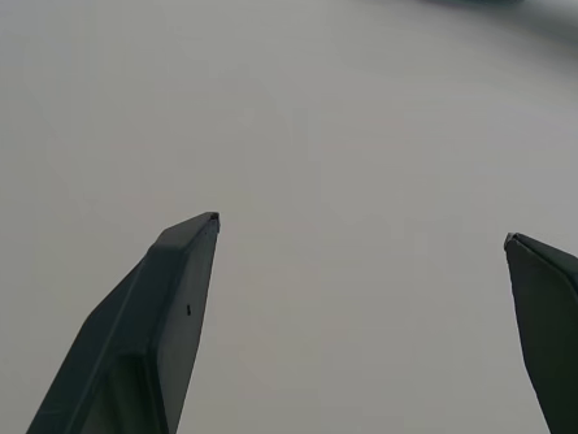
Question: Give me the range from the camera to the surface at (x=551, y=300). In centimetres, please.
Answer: around 9.7 centimetres

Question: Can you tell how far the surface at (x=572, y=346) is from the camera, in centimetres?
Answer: around 8.8 centimetres

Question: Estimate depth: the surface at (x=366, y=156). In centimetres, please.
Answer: around 27.9 centimetres

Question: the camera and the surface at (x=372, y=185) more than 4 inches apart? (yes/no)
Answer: yes

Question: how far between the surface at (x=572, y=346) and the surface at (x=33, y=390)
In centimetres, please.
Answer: around 19.4 centimetres

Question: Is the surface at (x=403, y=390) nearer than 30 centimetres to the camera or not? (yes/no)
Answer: yes

